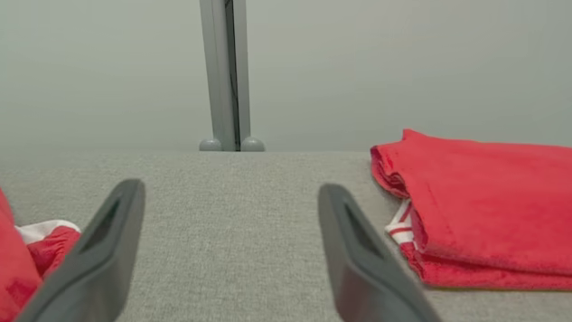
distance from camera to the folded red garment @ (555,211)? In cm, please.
about 29.2 centimetres

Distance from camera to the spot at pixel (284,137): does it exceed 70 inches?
no

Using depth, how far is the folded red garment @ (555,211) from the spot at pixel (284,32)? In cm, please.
about 45.1 centimetres

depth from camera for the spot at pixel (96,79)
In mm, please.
about 687 millimetres

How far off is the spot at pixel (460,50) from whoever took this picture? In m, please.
about 0.652 metres

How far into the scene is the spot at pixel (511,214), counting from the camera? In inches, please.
about 11.4 inches

